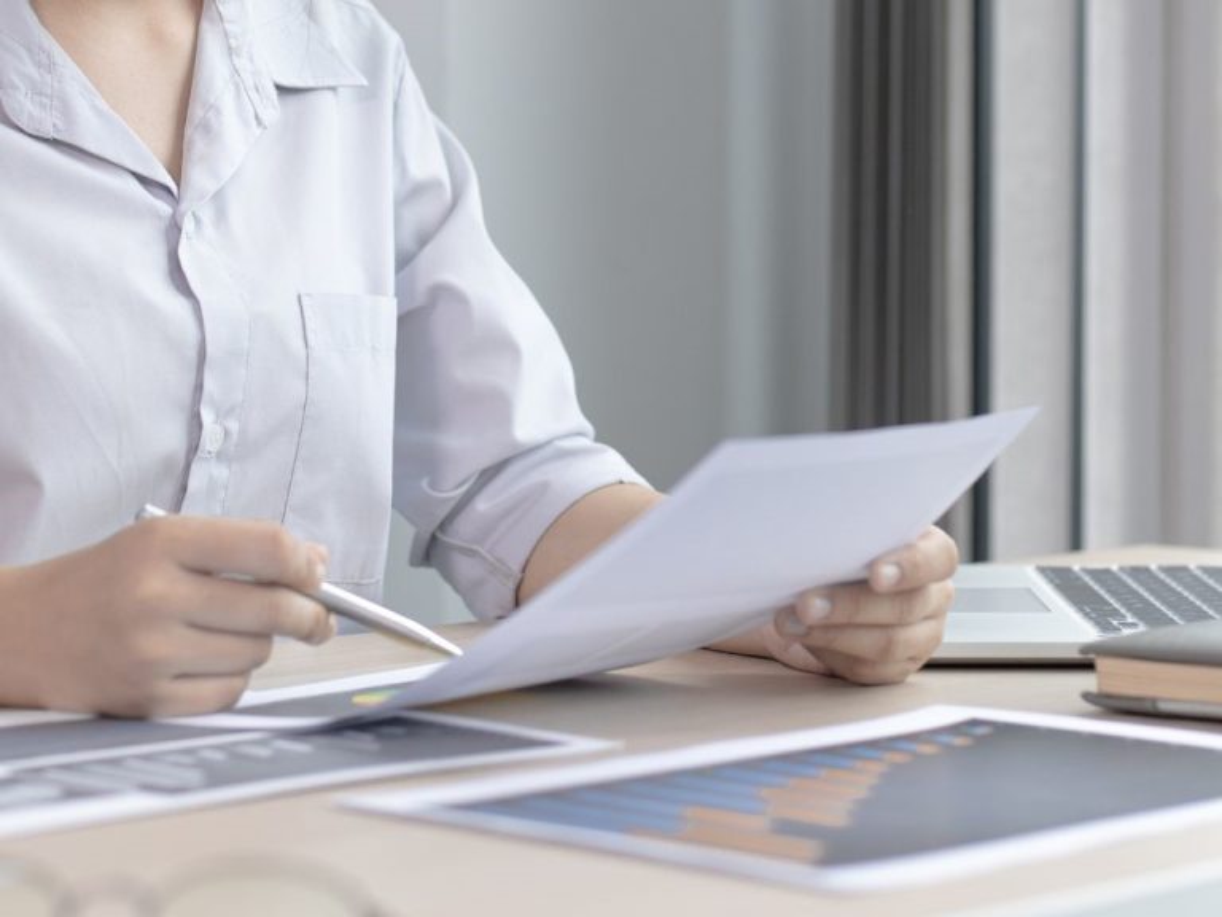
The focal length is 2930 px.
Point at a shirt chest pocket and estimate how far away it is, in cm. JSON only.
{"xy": [346, 433], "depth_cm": 138.4}
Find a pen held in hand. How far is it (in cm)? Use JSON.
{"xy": [360, 608], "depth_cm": 102.4}
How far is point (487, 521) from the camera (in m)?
1.382
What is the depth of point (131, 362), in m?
1.297
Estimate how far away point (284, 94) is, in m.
1.401
